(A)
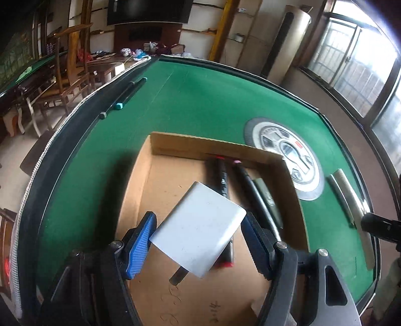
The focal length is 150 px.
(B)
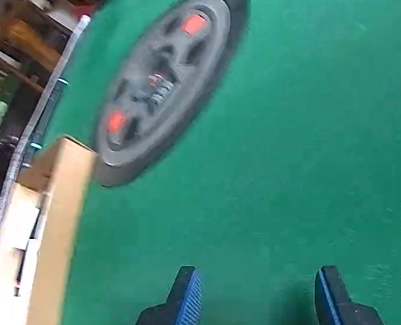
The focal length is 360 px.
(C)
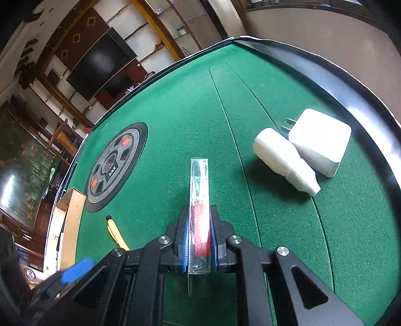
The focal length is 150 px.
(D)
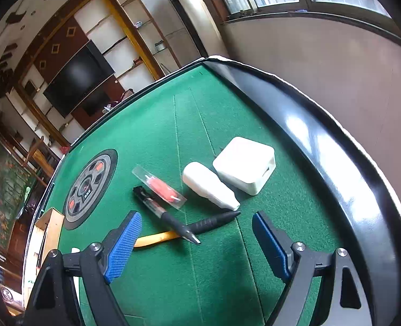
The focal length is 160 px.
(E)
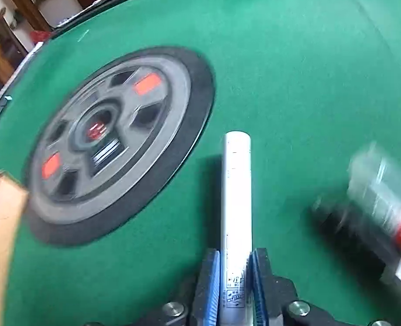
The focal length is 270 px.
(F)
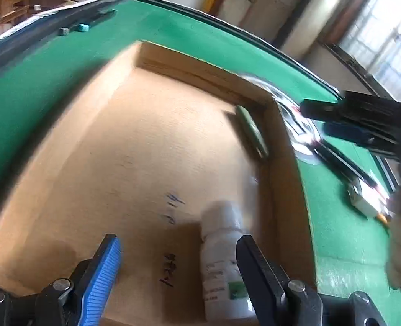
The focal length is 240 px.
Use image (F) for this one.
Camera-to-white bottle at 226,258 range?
about 4.9 inches

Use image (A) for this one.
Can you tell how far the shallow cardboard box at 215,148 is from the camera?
about 8.5 inches

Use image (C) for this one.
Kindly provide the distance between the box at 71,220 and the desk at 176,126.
about 11.0 inches

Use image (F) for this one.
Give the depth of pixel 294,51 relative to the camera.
about 76.4 inches

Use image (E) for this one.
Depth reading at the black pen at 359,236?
about 3.8 inches

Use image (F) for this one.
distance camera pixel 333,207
about 10.5 inches

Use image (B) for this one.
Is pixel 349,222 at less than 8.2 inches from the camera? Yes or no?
yes

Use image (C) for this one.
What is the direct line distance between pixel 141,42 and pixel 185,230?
about 99.7 inches

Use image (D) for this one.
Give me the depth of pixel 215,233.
about 5.5 inches

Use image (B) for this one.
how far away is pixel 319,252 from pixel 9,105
about 79.9 inches

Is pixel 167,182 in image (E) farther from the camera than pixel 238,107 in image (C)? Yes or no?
no

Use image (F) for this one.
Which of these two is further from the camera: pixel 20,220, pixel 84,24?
pixel 84,24

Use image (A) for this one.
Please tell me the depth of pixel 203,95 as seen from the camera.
about 13.8 inches

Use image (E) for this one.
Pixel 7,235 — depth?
about 7.8 inches

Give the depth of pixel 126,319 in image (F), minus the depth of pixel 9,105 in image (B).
-66.6 inches

